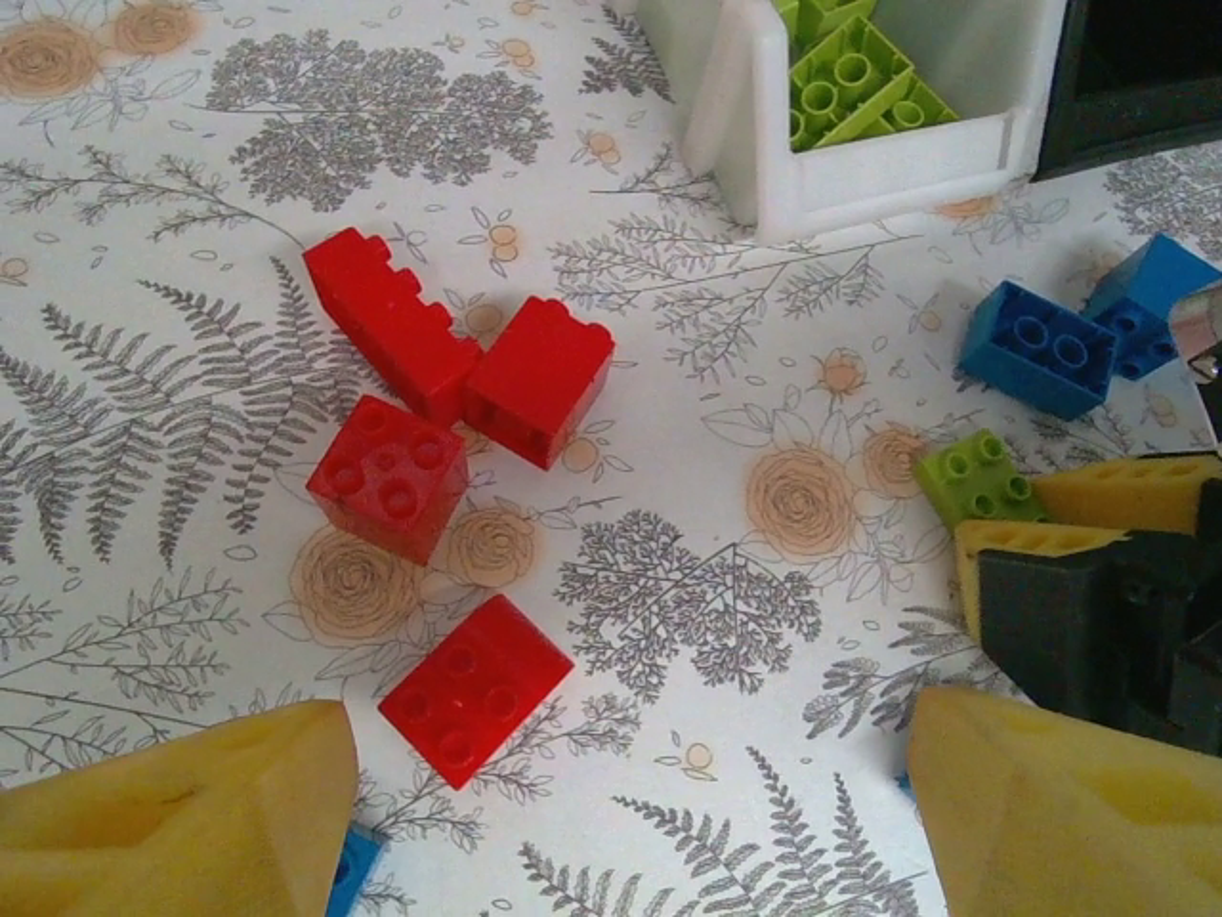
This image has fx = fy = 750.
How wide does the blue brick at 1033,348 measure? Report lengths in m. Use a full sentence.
Side to side, the width of the blue brick at 1033,348 is about 0.038 meters.
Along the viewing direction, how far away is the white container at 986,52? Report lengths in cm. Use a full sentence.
Looking through the camera, the white container at 986,52 is about 28.1 centimeters away.
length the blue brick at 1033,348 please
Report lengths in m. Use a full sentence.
The length of the blue brick at 1033,348 is about 0.053 meters.
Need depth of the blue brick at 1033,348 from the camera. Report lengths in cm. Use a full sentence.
The blue brick at 1033,348 has a depth from the camera of 26.9 centimeters.
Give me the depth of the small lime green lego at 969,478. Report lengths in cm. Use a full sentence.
The camera is separated from the small lime green lego at 969,478 by 25.7 centimeters.
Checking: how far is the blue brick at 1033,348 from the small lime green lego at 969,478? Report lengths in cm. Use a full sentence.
The 3D distance between the blue brick at 1033,348 and the small lime green lego at 969,478 comes to 5.6 centimeters.
